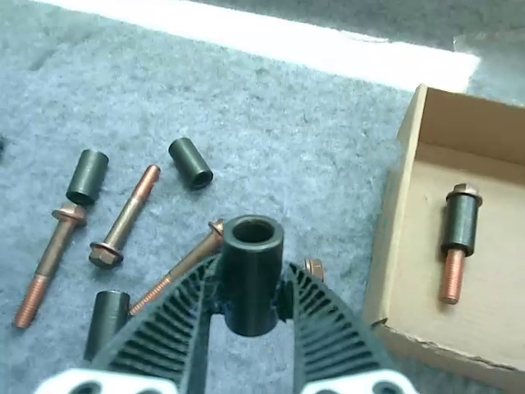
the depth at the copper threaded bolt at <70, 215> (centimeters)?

Roughly 22.6 cm.

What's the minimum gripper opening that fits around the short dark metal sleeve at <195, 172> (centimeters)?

Best guess: 1.8 cm.

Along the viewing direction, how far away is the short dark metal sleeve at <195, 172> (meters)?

Approximately 0.241 m.

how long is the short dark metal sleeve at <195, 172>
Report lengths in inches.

My estimate is 1.5 in.

